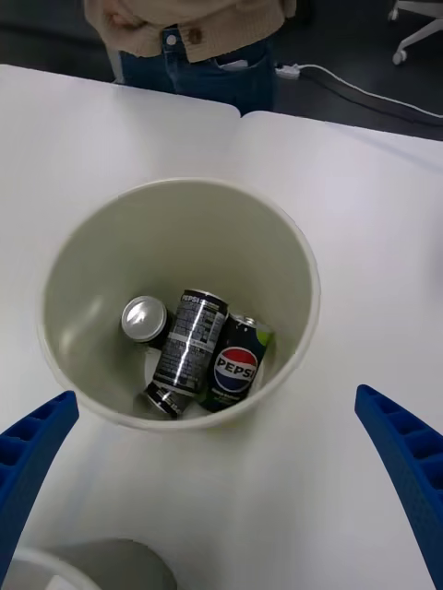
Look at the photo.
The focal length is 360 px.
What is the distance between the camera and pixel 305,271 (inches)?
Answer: 10.7
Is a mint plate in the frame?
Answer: nope
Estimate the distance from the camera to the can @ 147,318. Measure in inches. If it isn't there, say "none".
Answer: 15.0
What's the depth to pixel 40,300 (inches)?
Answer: 10.3
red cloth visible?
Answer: nope
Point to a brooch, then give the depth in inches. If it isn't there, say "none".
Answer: none
